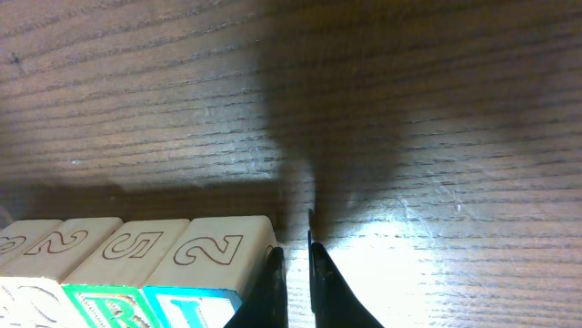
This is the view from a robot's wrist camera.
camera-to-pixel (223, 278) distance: 8 centimetres.
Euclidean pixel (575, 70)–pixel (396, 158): 4 centimetres.
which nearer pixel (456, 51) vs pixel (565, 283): Pixel (456, 51).
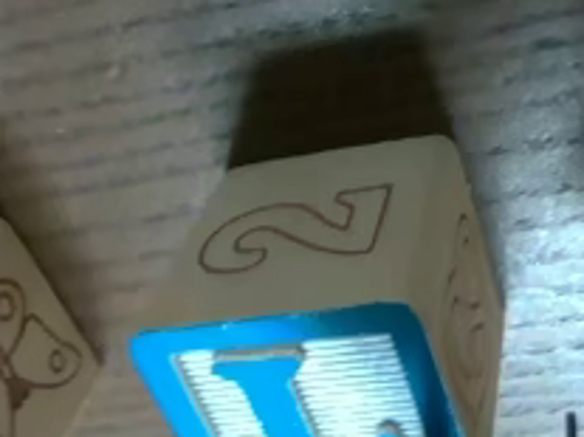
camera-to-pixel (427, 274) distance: 9 centimetres.
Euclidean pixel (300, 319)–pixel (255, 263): 1 centimetre.
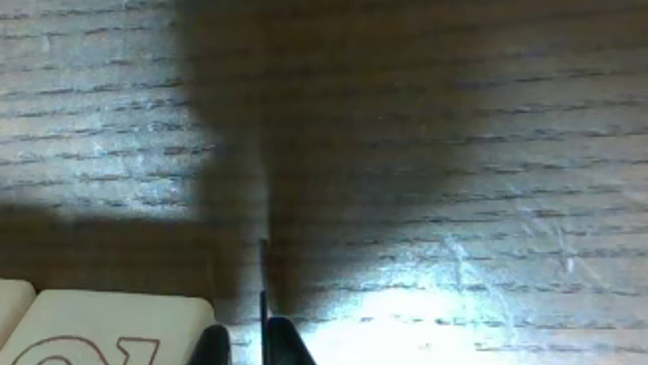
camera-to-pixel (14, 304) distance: 10 centimetres.
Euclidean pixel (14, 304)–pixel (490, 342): 7 centimetres.
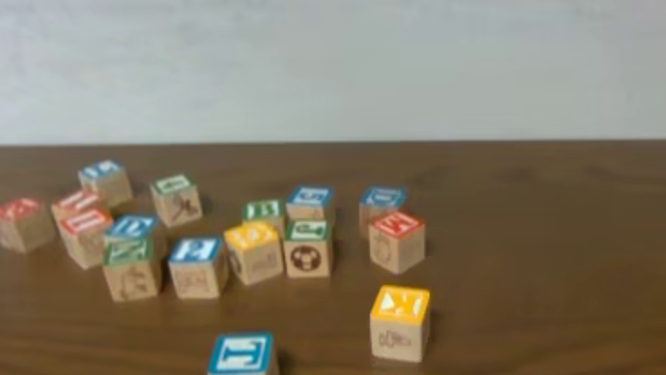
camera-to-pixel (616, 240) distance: 42 centimetres.
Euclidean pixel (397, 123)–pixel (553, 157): 16 centimetres.
